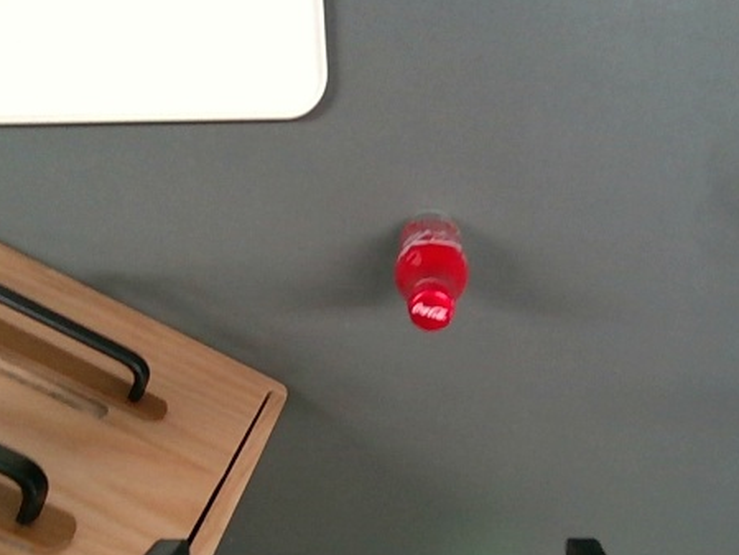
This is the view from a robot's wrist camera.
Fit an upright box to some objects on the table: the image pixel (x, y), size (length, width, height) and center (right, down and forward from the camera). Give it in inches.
- red coca-cola bottle: [432, 264], [1.9, 1.6, 7.3], [1.8, -0.6, 18.2] in

